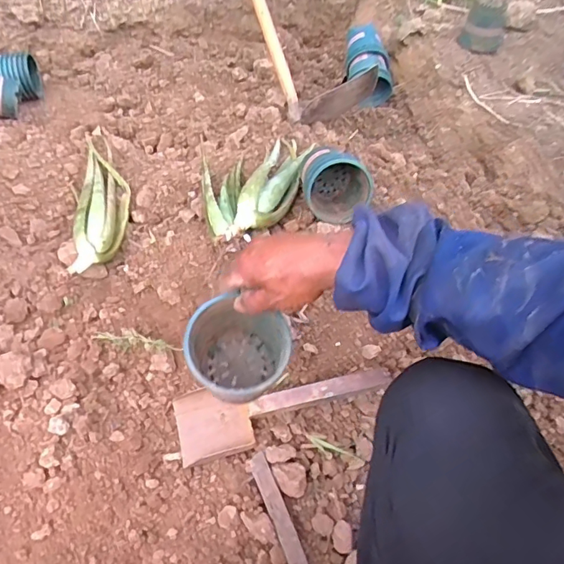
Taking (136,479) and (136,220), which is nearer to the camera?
(136,479)

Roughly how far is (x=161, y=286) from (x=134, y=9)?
2.581 feet

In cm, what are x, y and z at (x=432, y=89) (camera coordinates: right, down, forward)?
(31.4, -40.1, 102.3)

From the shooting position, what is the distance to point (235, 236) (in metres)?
0.682

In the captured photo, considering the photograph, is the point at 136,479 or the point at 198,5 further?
the point at 198,5

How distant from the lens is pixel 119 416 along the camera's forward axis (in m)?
0.684

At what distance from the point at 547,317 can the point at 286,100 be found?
0.794 metres

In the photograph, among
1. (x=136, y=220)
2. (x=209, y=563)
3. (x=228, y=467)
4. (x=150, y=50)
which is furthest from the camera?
(x=150, y=50)

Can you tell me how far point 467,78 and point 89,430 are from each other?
944 mm

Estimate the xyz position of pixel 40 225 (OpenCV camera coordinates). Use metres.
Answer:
(-0.415, -0.098, 0.842)

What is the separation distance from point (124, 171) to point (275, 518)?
2.070ft

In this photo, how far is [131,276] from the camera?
761 millimetres

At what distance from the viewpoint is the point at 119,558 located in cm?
59.3

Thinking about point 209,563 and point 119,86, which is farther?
point 119,86

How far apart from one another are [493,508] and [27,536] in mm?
548

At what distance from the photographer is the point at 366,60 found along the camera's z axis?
1050mm

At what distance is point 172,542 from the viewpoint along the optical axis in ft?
1.956

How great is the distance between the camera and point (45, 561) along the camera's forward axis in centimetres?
58.4

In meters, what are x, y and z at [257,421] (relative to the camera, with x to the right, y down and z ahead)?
(-0.033, 0.188, 0.662)

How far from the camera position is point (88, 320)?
29.76 inches

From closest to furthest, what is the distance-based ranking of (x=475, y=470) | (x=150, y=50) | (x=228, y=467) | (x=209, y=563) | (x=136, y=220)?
(x=475, y=470) → (x=209, y=563) → (x=228, y=467) → (x=136, y=220) → (x=150, y=50)

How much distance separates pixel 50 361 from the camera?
0.722m

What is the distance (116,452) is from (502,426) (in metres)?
0.484
